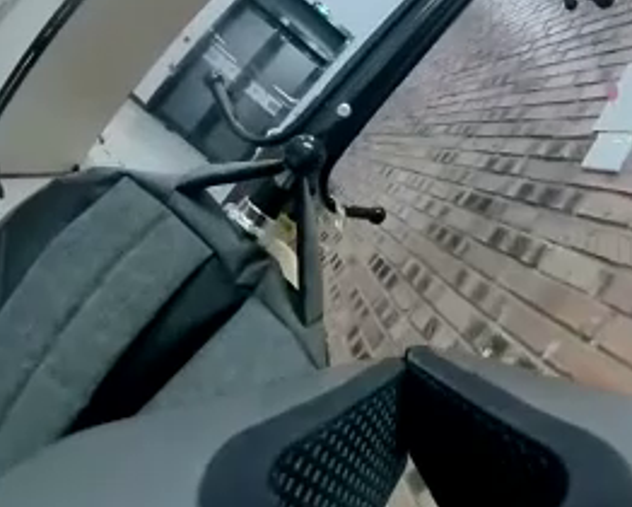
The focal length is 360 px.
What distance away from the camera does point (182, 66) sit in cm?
470.7

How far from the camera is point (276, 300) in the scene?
25.0cm

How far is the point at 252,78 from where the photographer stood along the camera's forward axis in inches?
194.10

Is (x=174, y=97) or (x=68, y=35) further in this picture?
(x=174, y=97)

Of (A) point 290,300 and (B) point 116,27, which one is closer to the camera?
(A) point 290,300

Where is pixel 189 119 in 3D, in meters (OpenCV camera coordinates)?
(-1.872, -1.845, 4.999)

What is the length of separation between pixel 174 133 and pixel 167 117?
276mm

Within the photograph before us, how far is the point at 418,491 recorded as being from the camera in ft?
1.741

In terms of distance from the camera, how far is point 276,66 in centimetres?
491.7

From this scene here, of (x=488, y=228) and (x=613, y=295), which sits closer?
(x=613, y=295)

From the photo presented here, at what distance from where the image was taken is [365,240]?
129.9 cm

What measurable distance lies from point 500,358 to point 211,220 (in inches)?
20.04

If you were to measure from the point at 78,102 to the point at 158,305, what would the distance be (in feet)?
6.716

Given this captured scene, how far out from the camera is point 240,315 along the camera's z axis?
238 millimetres

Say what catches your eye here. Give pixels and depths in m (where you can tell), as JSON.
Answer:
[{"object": "coat rack", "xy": [445, 3], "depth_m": 0.261}, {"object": "bag", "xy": [20, 341]}]

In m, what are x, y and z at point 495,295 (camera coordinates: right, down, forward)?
(0.324, 0.087, 0.620)

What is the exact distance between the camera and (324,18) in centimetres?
472.4

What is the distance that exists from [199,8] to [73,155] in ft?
3.764
